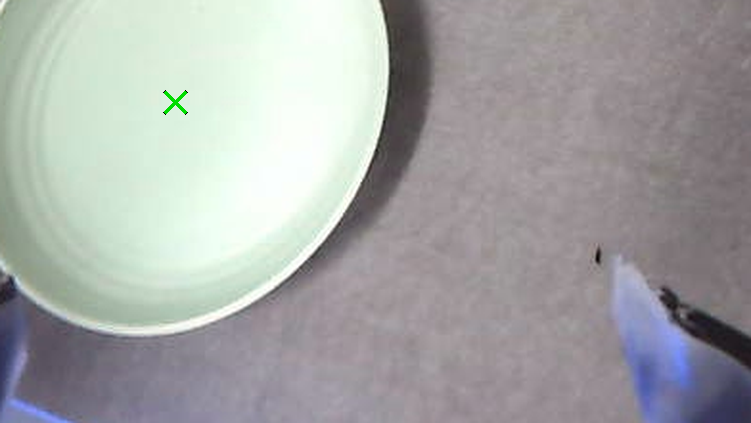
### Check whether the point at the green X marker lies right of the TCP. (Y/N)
N

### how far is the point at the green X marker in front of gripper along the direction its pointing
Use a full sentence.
Looking down the gripper's axis, the fingertips are behind the point at the green X marker by 9.5 inches.

